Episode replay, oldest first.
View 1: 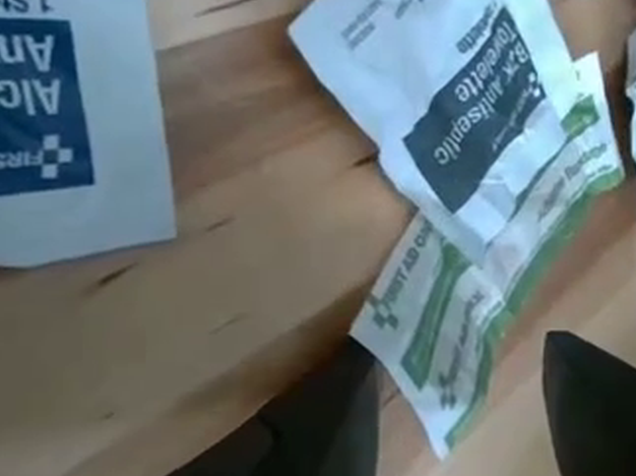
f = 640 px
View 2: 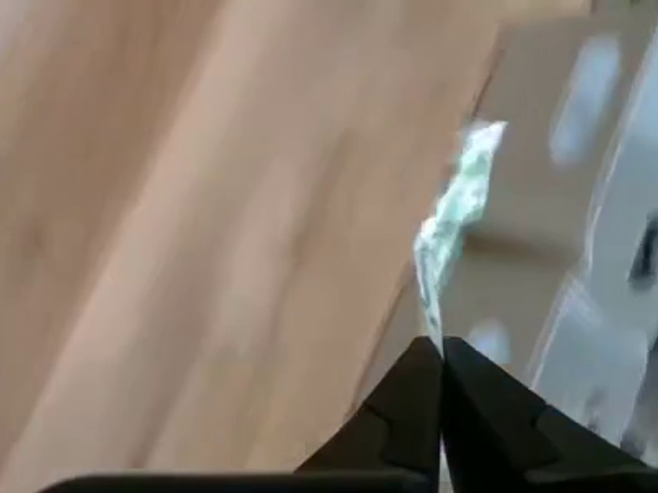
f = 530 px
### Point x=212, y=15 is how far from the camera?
Approx. 6.6 in

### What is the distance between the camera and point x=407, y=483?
Approx. 1.3 in

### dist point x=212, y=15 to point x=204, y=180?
Approx. 2.0 in

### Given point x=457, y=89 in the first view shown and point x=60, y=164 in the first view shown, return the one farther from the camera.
Point x=457, y=89 in the first view shown

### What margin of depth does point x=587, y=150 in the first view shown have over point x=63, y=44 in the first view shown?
Approx. 2.4 in

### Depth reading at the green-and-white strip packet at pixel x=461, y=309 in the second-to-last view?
Approx. 4.7 in

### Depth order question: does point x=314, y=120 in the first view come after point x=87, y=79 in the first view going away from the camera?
Yes

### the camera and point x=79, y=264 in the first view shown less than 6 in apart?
Yes

